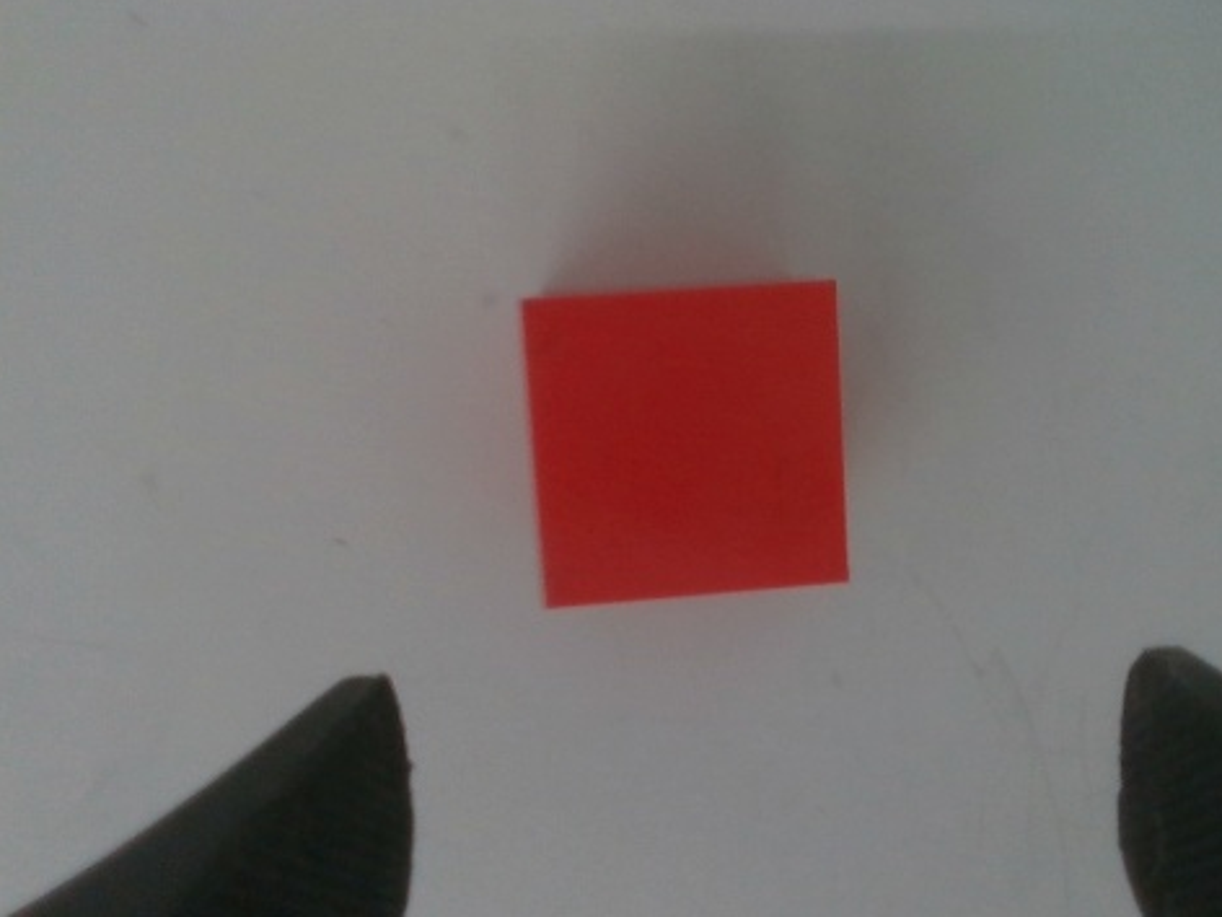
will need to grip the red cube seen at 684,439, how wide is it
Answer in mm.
48 millimeters

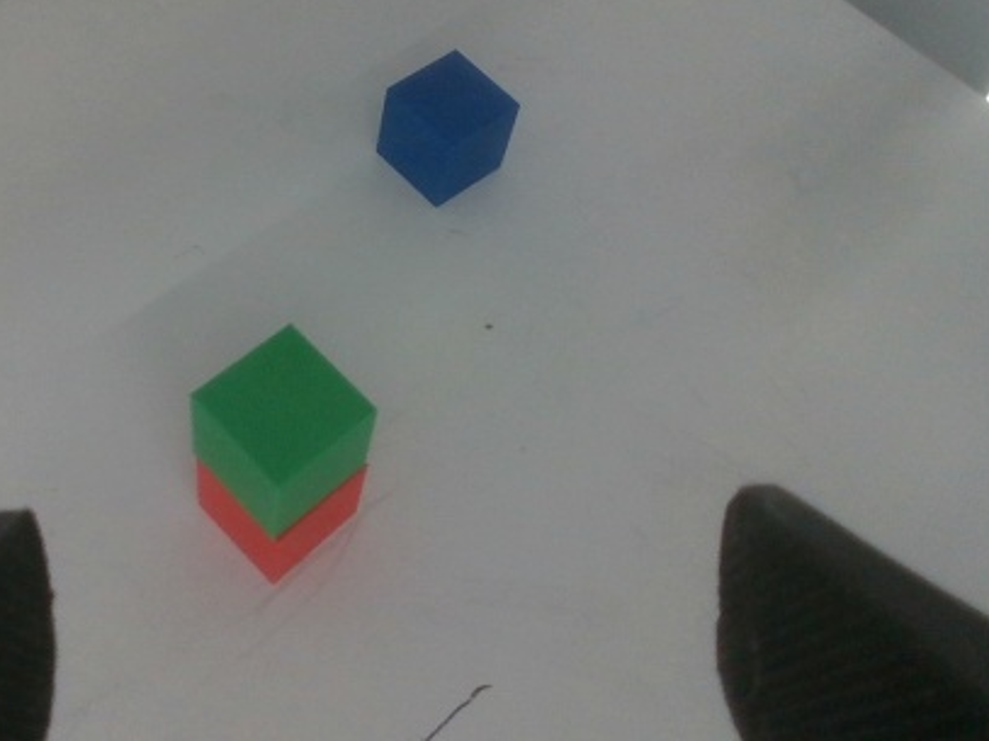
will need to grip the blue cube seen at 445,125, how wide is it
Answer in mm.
71 millimeters

